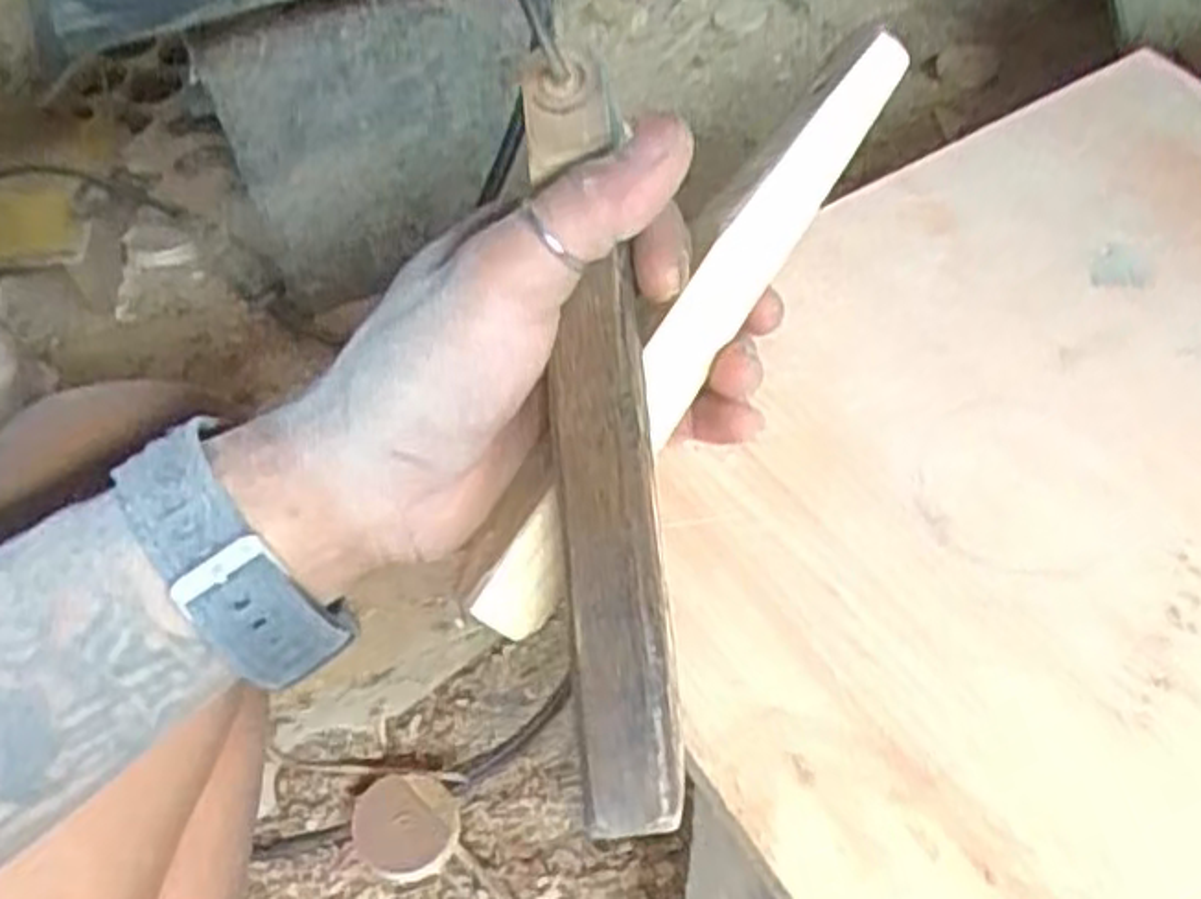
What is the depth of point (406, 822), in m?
0.584
